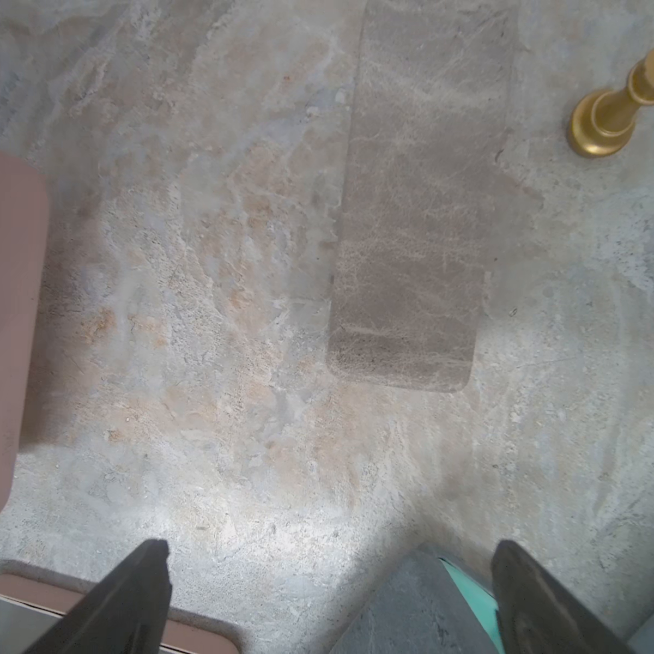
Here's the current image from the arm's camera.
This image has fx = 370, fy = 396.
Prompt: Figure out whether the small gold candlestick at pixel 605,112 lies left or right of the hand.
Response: right

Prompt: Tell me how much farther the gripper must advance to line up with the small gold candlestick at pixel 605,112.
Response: 0.134 metres

